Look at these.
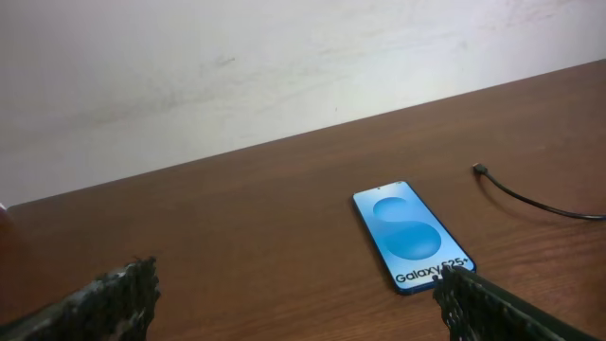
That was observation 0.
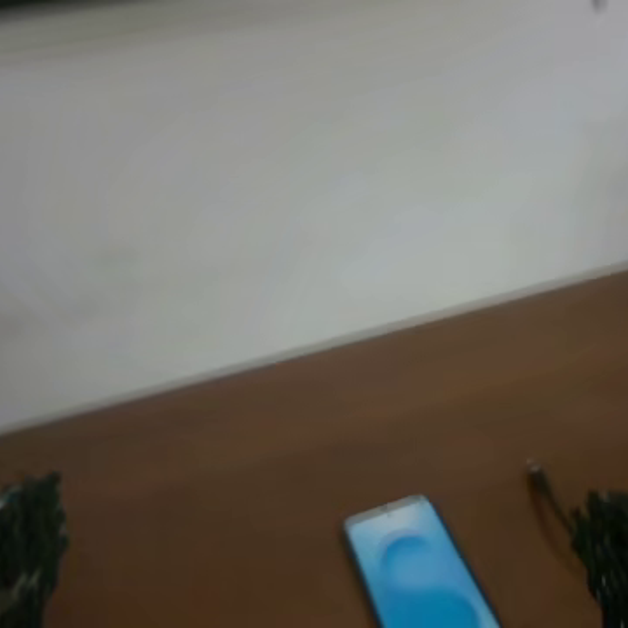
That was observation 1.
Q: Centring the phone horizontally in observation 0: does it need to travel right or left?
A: Left
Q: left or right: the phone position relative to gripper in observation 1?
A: Right
